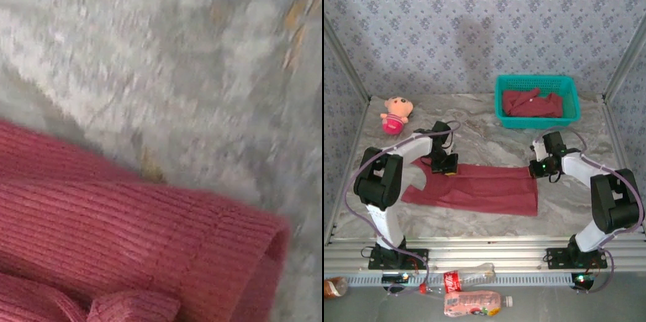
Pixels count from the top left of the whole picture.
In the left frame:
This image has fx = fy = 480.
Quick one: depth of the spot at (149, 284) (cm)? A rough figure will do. The depth is 10 centimeters.
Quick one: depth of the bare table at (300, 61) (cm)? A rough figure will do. The depth is 11 centimeters.
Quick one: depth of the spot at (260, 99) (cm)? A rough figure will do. The depth is 11 centimeters.
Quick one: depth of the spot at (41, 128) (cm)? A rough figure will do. The depth is 13 centimeters.
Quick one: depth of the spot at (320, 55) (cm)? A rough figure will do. The depth is 11 centimeters.
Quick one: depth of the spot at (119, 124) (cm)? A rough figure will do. The depth is 12 centimeters.
